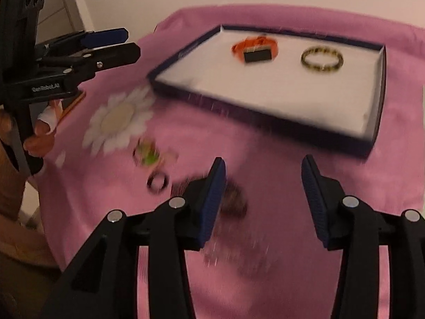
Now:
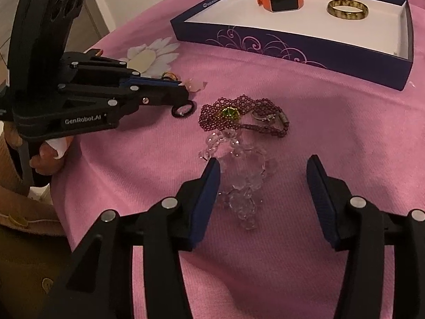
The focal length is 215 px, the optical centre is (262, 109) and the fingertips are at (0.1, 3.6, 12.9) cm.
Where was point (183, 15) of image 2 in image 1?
[159, 69]
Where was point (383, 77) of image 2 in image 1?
[347, 149]
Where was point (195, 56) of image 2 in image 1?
[169, 118]
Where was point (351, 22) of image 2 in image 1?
[324, 78]
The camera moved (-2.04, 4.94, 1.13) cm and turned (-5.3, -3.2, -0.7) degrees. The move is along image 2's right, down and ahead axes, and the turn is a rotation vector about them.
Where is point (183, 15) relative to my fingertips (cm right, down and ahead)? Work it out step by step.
Same point in image 1: (159, 69)
Lens distortion: too large to triangulate
Depth ≈ 28.2 cm
Right of the camera ≈ -11.7 cm
Down from the camera ≈ -13.9 cm
Offset = (right, down, depth) - fingertips = (-11.7, -13.9, 28.2) - (0.1, 3.6, 12.9) = (-11.8, -17.5, 15.3) cm
Would closing now pinch that exact spot? no
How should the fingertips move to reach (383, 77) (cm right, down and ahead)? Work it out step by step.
Same point in image 1: (347, 149)
Lens distortion: too large to triangulate
Depth ≈ 16.0 cm
Right of the camera ≈ 10.3 cm
Down from the camera ≈ -2.8 cm
Offset = (right, down, depth) - fingertips = (10.3, -2.8, 16.0) - (0.1, 3.6, 12.9) = (10.2, -6.4, 3.1) cm
Would closing now pinch that exact spot? no
